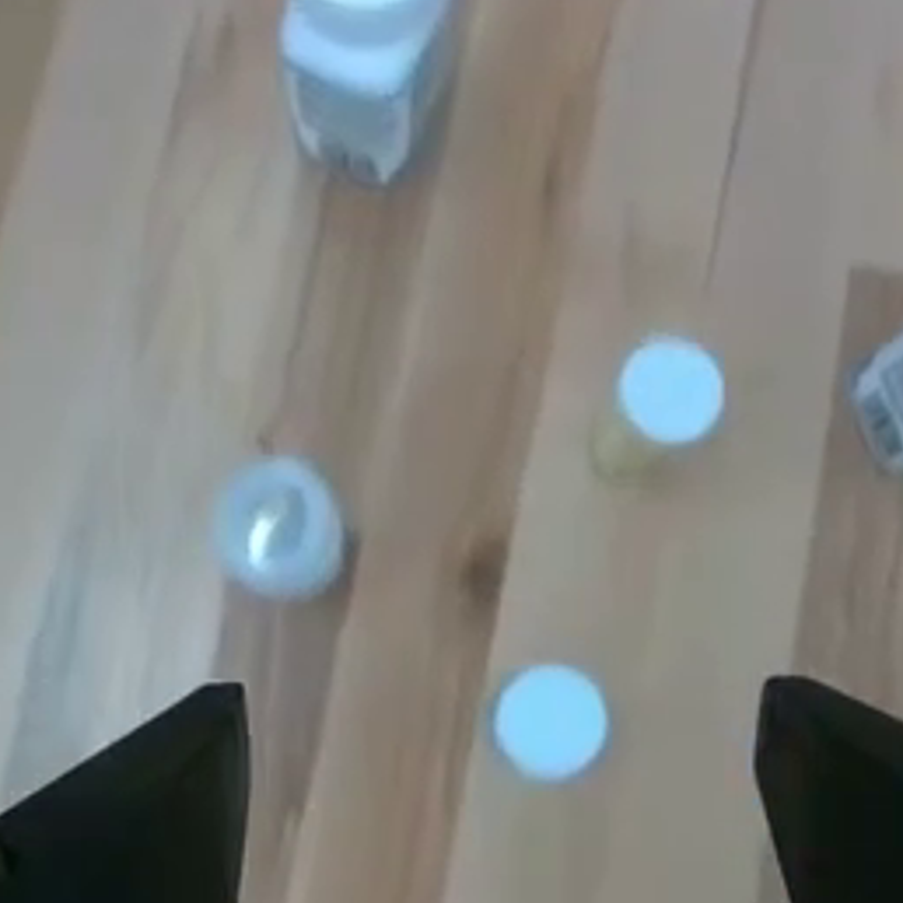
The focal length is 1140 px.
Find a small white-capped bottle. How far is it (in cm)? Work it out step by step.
Location: (554, 726)
Edge pixels: (488, 724), (607, 724)
Apparent size = 607 - 488 = 119 px
Real size ≈ 2.8 cm
Distance = focal length × real size / apparent size = 1140 × 2.8 / 119 = 26.8 cm
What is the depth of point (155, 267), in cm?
35.0
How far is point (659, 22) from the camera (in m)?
0.36
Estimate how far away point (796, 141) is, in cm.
35.9
